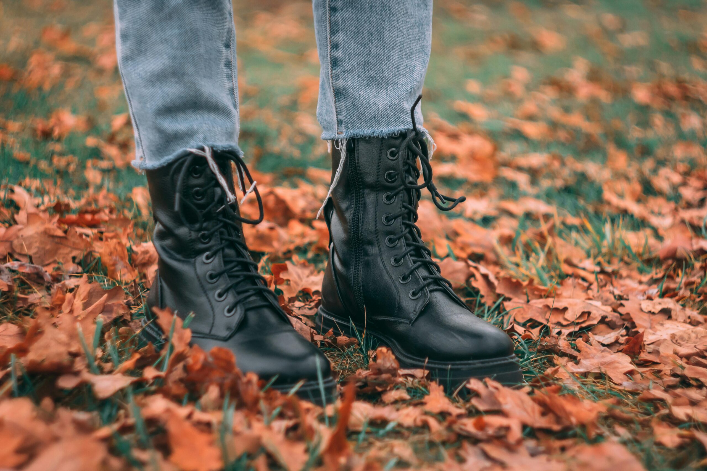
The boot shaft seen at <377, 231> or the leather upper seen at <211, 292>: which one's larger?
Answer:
The leather upper.
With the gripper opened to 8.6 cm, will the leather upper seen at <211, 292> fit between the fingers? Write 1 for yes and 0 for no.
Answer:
0
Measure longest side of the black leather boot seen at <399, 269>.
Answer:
About 28.5 cm.
